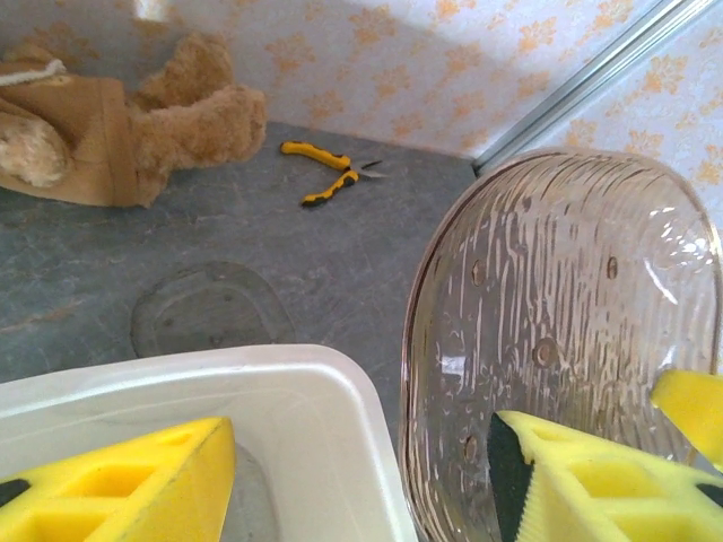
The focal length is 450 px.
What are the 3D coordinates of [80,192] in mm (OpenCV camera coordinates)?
(-225, -65, 360)

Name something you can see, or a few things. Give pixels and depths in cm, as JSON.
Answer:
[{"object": "plate", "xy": [565, 304], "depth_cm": 17.9}]

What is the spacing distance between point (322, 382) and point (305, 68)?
39.4 centimetres

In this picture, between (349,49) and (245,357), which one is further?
(349,49)

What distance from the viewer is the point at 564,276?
0.584 feet

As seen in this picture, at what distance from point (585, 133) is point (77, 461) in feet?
2.440

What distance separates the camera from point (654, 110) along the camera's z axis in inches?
23.00

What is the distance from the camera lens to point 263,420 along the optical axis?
0.341 meters

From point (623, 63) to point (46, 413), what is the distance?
72.9 cm

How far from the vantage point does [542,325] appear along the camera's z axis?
0.178 meters

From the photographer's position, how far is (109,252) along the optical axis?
0.398 metres

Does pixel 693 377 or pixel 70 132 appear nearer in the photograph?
pixel 693 377

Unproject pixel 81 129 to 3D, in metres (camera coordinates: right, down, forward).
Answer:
(-0.209, -0.109, 0.336)

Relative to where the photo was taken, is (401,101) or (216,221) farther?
(401,101)

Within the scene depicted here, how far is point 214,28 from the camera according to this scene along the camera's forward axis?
1.448 ft

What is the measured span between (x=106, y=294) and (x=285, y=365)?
224 mm

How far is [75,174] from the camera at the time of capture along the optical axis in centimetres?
34.4

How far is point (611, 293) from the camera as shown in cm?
18.4
